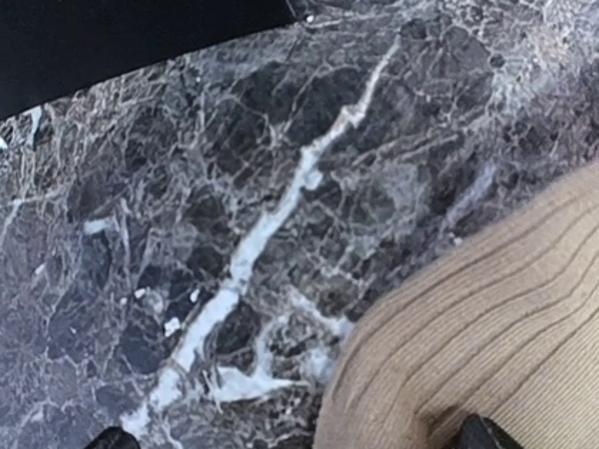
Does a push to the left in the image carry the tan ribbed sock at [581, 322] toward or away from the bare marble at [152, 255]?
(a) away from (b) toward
(b)
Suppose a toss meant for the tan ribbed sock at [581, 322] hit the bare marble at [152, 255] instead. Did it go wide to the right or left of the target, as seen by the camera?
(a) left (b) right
(a)
